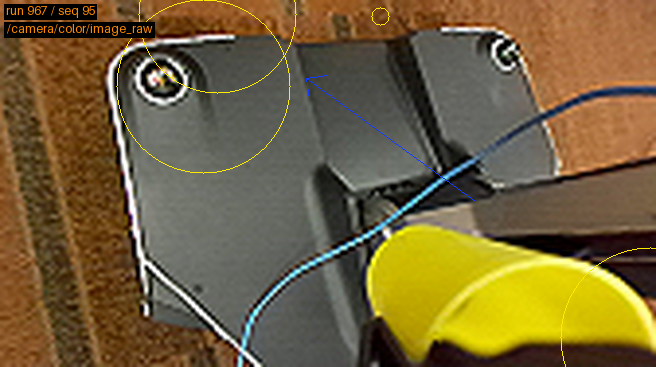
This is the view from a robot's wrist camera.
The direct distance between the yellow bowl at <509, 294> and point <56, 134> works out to seventy-two centimetres.
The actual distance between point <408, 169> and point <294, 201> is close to nineteen centimetres.
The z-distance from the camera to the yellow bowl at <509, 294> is fourteen centimetres.
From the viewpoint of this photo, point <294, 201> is forty-two centimetres away.
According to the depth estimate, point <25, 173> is fifty-eight centimetres from the camera.
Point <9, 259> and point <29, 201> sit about ten centimetres from each other.
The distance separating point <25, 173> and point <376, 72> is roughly sixty centimetres.
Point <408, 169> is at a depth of fifty-two centimetres.
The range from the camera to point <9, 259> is fifty-eight centimetres.
